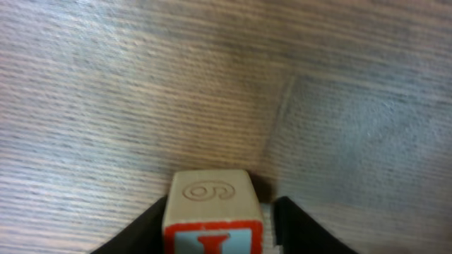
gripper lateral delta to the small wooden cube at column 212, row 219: 0.3 centimeters to the left
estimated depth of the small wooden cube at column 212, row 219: 6.8 centimeters
